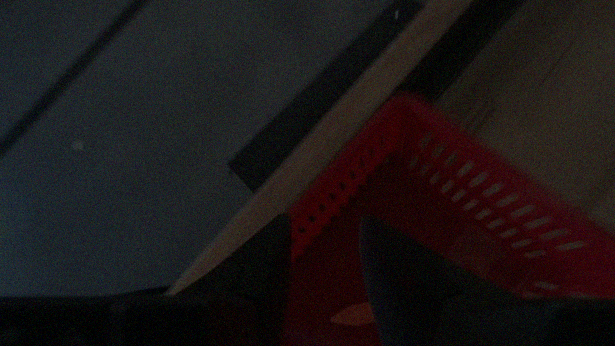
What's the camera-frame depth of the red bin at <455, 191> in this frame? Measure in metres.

About 0.170 metres.

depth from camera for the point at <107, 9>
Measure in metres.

The point at <107, 9> sits about 1.240 metres away.

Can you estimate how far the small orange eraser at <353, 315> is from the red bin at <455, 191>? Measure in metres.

Around 0.083 metres, point to point.

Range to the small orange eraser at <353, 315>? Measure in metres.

Roughly 0.179 metres from the viewpoint.

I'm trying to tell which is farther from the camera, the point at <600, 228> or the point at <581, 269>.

It's the point at <581, 269>.

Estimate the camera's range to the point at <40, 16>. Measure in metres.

I'd estimate 1.294 metres.

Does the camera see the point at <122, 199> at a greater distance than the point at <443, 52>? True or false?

true

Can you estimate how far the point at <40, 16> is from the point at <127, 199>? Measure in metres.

About 0.885 metres, straight-line.

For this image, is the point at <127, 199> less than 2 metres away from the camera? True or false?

true

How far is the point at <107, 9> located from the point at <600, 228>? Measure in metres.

Roughly 1.541 metres.

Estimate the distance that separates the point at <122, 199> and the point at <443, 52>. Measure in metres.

About 1.077 metres.

